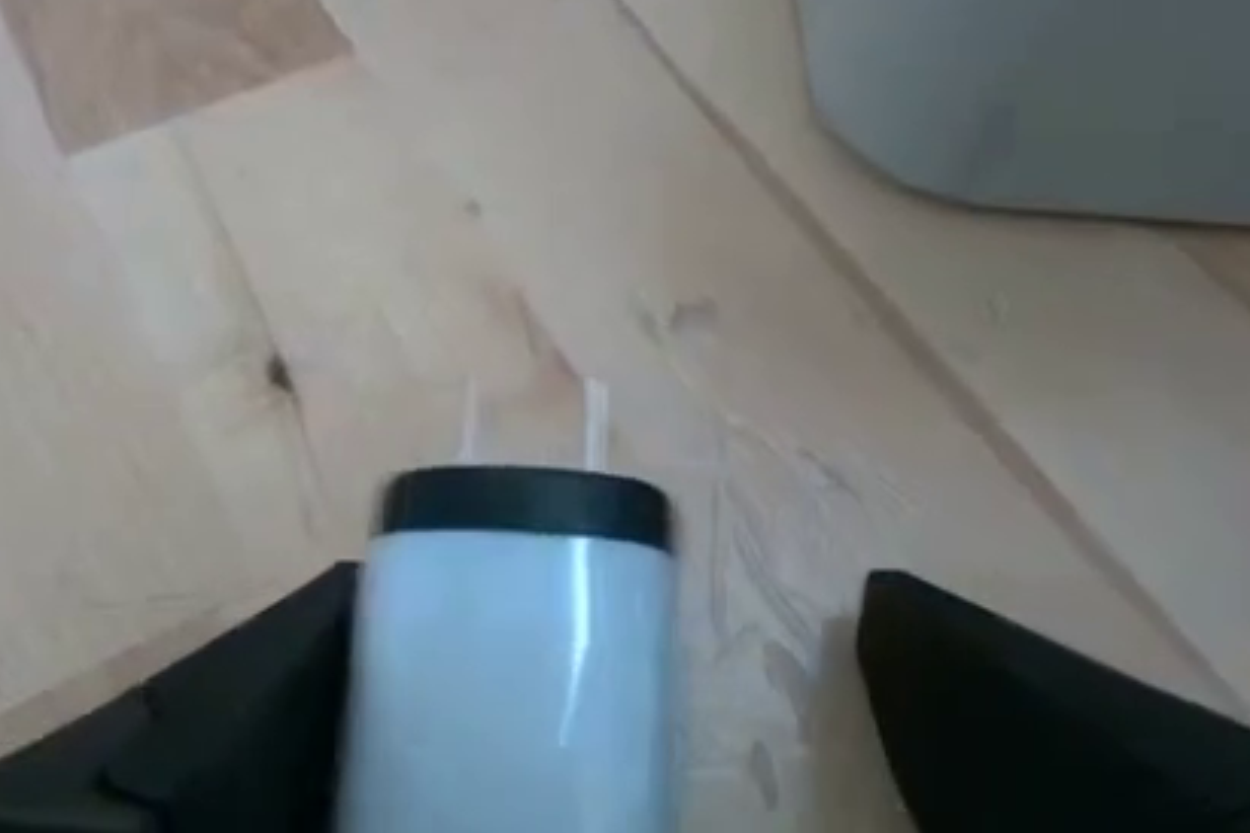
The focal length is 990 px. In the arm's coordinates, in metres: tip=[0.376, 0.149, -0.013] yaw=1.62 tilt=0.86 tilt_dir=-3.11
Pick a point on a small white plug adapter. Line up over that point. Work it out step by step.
Small white plug adapter: pixel (506, 661)
Spot straight below the gripper: (624, 604)
Offset right in the picture ≈ -0.013 m
Offset up in the picture ≈ -0.014 m
Picture right, in the arm's axes = (cos(yaw), sin(yaw)) = (cos(1.62), sin(1.62)) = (-0.049, 0.999)
Picture up, in the arm's axes = (-sin(yaw), cos(yaw)) = (-0.999, -0.049)
Move = offset right * picture right + offset up * picture up = -0.013 * (-0.049, 0.999) + (-0.014) * (-0.999, -0.049) = (0.015, -0.012) m
Goal = tip + move = (0.376, 0.149) + (0.015, -0.012) = (0.391, 0.137) m
Length of the move = sqrt(0.015^2 + (-0.012)^2) = 0.019 m
Lined up before the move (within 0.02 m)? 0.019 < 0.02, so yes
